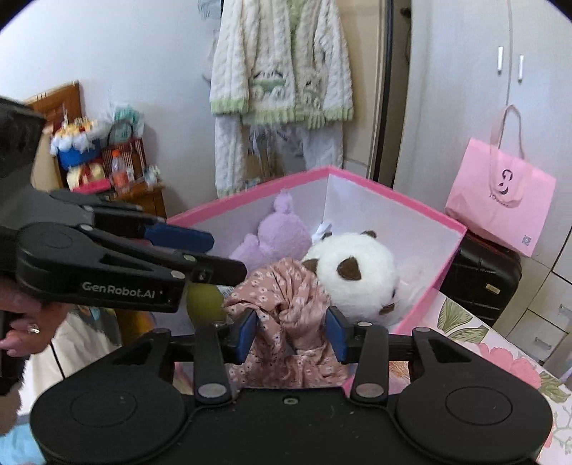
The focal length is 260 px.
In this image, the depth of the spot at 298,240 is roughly 12.0 in.
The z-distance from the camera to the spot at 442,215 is 10.2 in.
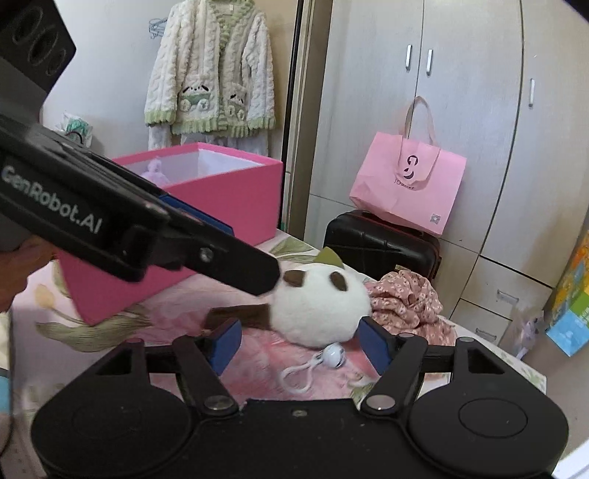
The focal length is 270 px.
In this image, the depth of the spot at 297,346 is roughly 9.0 in.
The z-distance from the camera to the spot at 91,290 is 7.7 in.
